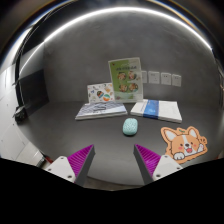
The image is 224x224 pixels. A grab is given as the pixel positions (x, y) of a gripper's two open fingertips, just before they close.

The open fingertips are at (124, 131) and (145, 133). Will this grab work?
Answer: No

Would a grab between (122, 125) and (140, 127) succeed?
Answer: Yes

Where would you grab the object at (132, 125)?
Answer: [[121, 127], [139, 128]]

